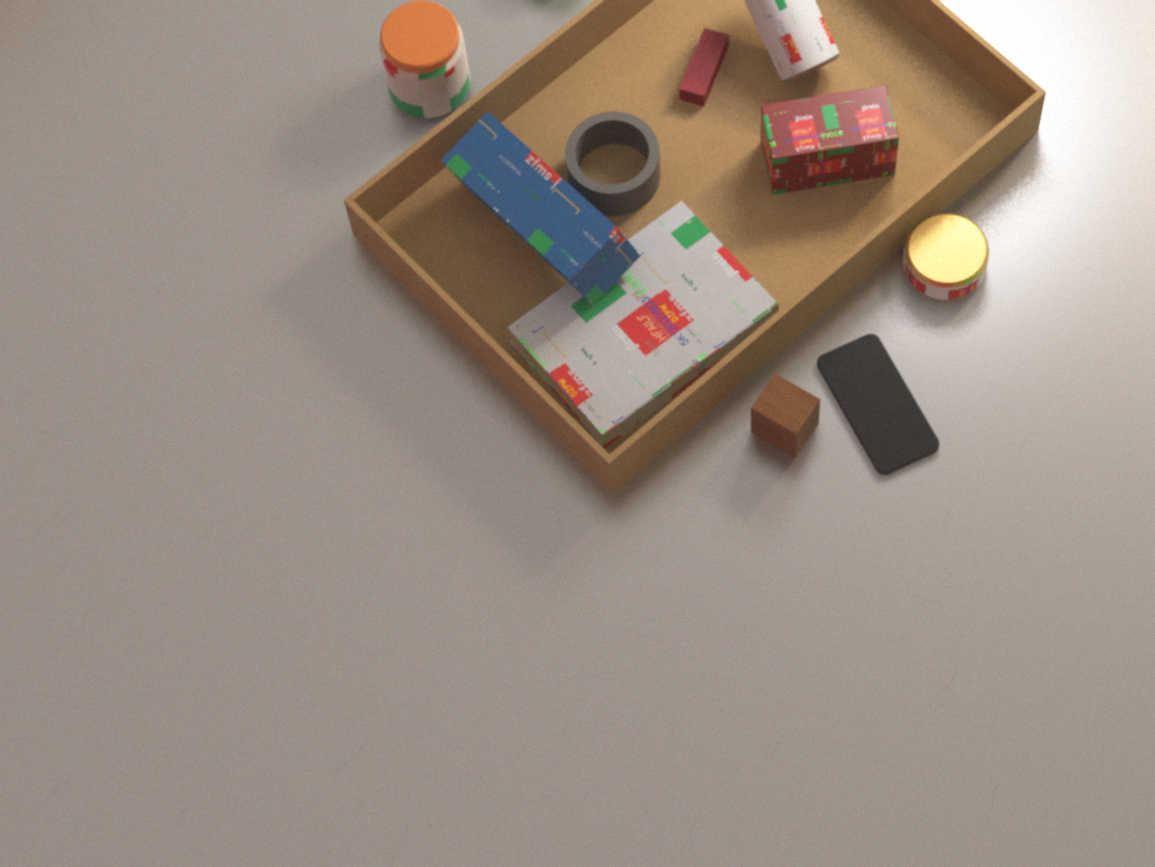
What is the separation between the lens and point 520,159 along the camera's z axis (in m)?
2.730

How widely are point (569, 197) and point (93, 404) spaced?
1.727 ft

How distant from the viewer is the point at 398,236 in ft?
9.209

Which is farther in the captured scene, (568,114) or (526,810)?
(568,114)

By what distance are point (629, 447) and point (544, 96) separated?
0.452 meters

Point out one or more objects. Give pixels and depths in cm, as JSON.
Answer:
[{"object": "box", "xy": [829, 140], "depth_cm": 274.0}, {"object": "jar", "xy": [424, 59], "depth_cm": 277.8}]

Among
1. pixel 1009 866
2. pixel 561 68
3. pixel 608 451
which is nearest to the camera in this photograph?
pixel 1009 866

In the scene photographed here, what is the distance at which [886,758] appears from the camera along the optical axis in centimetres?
255.2

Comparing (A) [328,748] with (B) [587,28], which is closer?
(A) [328,748]

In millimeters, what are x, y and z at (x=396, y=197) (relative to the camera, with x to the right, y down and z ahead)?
(-188, -244, 2806)

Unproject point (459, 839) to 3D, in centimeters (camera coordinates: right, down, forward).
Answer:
(-11.0, 38.0, 254.2)

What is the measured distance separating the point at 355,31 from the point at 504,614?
691 mm

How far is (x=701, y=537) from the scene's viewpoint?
8.708 ft

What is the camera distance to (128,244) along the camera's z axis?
2.824 metres

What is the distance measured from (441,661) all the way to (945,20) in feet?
2.779

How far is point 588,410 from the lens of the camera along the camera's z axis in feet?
8.780

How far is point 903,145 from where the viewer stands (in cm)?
281.8

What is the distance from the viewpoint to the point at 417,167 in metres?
2.793
